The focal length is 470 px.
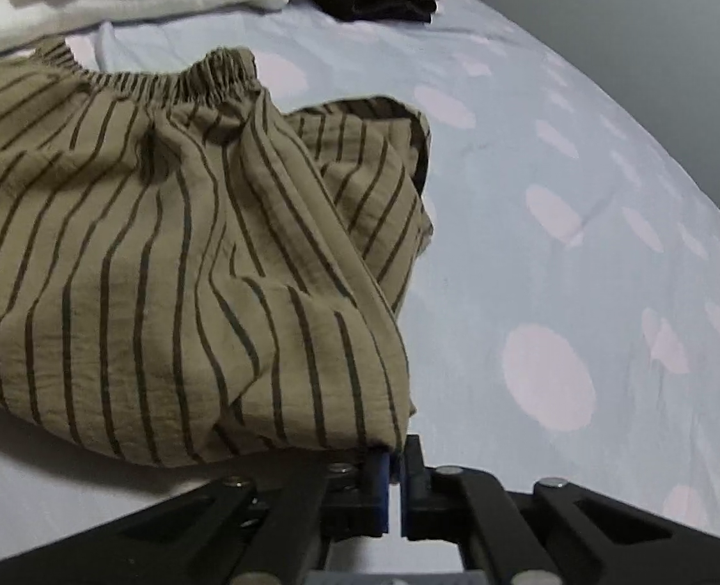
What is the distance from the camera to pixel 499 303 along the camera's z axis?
0.28 meters

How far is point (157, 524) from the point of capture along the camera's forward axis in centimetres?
6.9

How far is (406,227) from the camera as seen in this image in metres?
0.22

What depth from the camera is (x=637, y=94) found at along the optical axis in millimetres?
1549

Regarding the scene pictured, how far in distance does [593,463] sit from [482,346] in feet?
0.31

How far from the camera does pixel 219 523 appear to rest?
0.07m

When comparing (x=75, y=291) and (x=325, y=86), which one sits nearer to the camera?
(x=75, y=291)

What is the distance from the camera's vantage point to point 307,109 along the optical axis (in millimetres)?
260

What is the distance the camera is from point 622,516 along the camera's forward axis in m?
0.07

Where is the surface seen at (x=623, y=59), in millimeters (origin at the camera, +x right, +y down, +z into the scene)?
(1015, -956, 1529)

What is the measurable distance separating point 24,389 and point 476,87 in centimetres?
54.4

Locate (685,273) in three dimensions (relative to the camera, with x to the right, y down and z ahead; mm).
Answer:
(389, -30, 481)

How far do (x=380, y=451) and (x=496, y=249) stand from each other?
227 mm

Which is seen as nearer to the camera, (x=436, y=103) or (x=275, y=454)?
(x=275, y=454)

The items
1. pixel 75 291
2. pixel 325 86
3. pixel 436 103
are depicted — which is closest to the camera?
pixel 75 291

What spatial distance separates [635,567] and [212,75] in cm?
24.3

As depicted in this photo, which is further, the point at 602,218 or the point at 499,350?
the point at 602,218

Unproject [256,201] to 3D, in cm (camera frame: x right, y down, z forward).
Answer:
(-4.1, -3.6, 18.5)

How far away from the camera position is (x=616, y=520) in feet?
0.21

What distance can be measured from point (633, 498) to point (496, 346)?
0.13 m

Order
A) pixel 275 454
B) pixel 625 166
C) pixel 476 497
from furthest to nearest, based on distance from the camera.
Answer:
1. pixel 625 166
2. pixel 275 454
3. pixel 476 497

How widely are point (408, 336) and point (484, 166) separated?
21.7cm

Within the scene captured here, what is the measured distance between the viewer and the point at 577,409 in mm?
255
